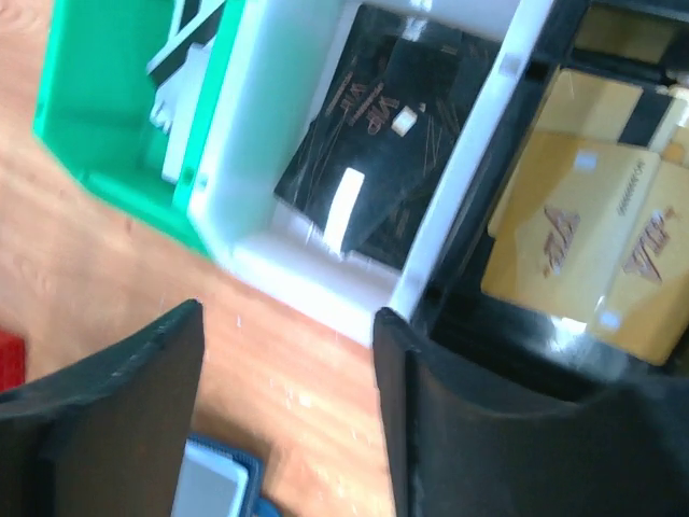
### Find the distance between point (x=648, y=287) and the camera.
22.1 centimeters

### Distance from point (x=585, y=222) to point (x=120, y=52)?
27.8 centimeters

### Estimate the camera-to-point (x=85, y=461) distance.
6.7 centimeters

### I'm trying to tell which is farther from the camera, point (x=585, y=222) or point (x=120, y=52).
Point (x=120, y=52)

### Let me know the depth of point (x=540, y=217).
23.3 centimeters

